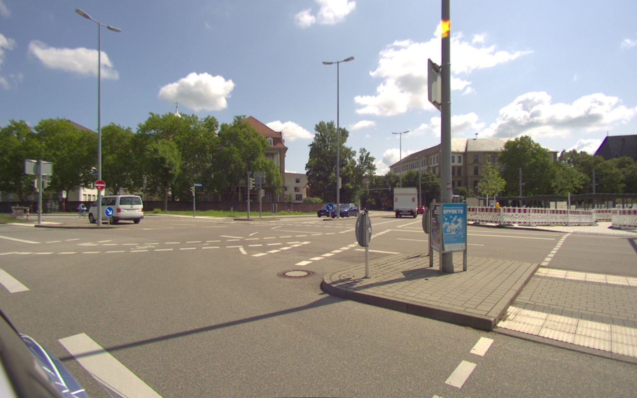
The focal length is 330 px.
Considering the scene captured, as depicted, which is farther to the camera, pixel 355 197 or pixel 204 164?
pixel 355 197

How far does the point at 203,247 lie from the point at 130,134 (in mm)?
61570

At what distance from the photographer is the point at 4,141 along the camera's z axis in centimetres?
6420

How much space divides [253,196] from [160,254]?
226 ft

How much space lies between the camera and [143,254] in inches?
379

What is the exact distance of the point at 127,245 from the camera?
1223 cm

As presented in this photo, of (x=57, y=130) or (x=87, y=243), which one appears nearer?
(x=87, y=243)

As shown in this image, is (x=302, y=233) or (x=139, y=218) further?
(x=139, y=218)

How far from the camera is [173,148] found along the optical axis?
50.8 m

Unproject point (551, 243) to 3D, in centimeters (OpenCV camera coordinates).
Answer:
(800, 150, 1112)

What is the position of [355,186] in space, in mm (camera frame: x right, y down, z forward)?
(9759, -2490, 77742)

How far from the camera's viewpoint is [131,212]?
21937mm

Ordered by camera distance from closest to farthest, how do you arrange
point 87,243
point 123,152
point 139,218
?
1. point 87,243
2. point 139,218
3. point 123,152

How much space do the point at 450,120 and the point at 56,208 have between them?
8117 centimetres

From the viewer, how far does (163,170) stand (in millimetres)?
46467

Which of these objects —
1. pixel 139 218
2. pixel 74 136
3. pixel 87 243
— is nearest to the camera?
pixel 87 243

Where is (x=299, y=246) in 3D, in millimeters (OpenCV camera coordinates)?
(-481, 1615, 11323)

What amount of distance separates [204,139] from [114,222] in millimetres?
49570

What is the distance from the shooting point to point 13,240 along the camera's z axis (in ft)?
48.3

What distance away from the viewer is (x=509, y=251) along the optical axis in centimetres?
948

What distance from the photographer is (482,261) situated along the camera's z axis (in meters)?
7.45

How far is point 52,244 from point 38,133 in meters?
68.1

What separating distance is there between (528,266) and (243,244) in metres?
8.75
